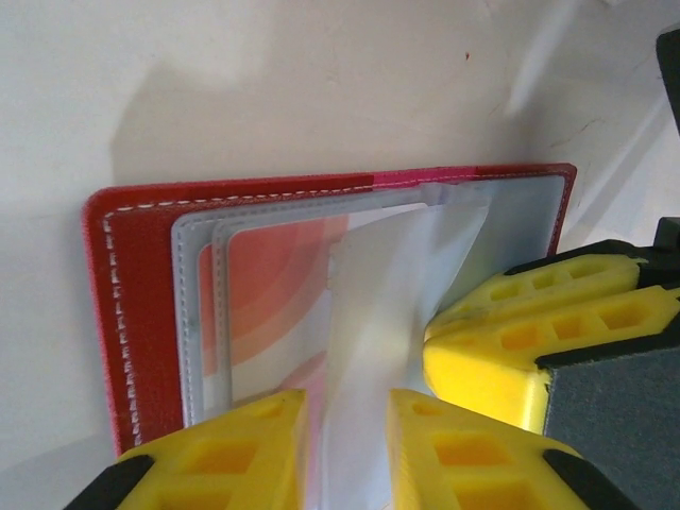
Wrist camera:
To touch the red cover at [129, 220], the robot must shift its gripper 1.4 inches to the left, 1.9 inches up and 0.2 inches back.
